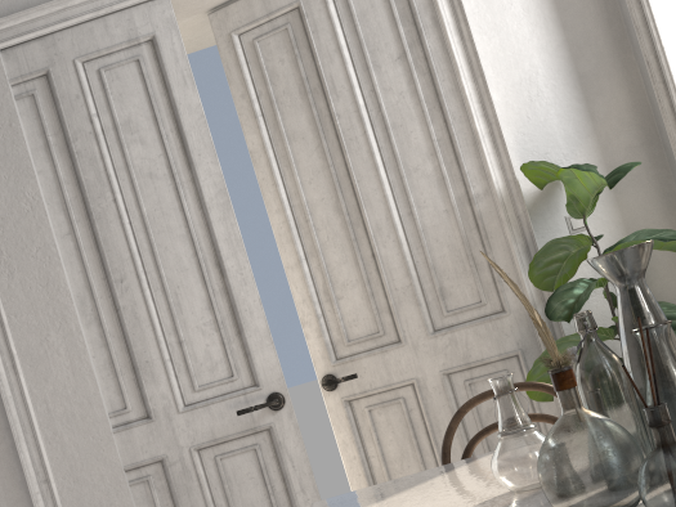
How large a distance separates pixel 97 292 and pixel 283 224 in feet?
3.07

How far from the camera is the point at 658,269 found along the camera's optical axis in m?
4.89

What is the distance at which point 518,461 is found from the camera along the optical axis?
83.4 inches

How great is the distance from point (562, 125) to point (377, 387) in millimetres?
1387

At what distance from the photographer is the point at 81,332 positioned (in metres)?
4.90

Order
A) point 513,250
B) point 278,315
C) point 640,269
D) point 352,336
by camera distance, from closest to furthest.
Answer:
1. point 640,269
2. point 513,250
3. point 352,336
4. point 278,315

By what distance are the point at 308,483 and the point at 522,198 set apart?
1502mm

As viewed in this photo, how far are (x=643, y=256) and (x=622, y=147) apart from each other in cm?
304

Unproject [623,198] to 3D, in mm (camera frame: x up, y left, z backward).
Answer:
(223, -1187, -4913)

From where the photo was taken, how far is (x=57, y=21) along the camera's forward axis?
5.00 meters

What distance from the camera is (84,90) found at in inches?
197

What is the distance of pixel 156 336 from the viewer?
4908mm

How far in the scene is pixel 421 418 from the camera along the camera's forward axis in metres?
5.12

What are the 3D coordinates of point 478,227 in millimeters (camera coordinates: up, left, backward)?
(110, -598, -4983)

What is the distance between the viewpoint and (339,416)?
525 cm

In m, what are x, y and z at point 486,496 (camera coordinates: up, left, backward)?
(-0.47, -0.29, -2.23)

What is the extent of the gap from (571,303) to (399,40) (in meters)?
1.45

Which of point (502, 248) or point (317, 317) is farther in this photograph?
point (317, 317)

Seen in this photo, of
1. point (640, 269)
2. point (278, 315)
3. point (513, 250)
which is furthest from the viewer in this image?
point (278, 315)

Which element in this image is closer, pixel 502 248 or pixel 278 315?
pixel 502 248

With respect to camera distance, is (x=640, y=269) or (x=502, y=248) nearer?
(x=640, y=269)

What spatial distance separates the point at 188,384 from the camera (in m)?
4.92

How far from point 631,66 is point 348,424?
6.46 feet
